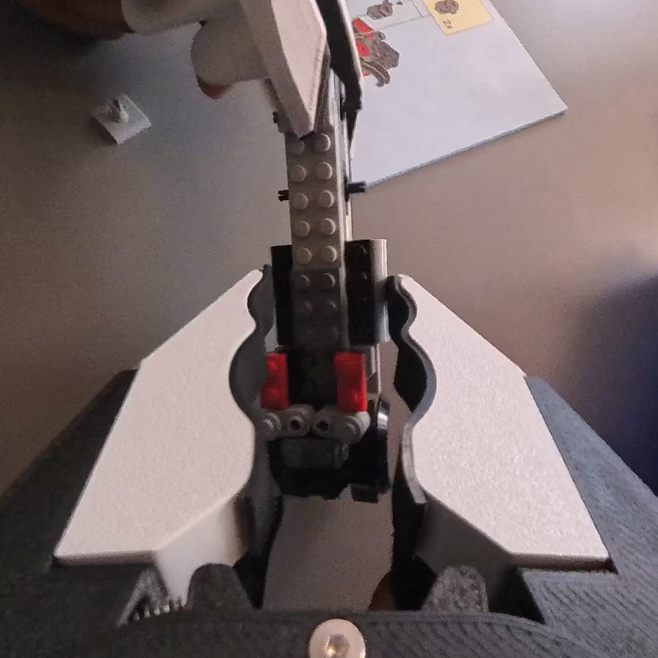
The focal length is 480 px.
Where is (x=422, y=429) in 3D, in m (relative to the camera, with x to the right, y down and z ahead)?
(0.016, 0.017, 0.082)

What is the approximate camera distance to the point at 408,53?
22.8cm

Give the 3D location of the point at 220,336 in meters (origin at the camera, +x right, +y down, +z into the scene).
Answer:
(-0.023, 0.001, 0.104)

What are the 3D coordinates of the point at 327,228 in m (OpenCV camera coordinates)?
(0.000, -0.030, 0.138)

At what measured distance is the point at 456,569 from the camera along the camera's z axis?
0.06m

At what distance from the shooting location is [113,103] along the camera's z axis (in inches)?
7.77

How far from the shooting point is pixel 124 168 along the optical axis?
0.639 ft

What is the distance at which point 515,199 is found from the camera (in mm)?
211

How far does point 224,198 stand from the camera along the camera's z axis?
0.642 feet

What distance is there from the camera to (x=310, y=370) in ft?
0.46

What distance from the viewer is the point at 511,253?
203 mm

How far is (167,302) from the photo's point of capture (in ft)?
0.59
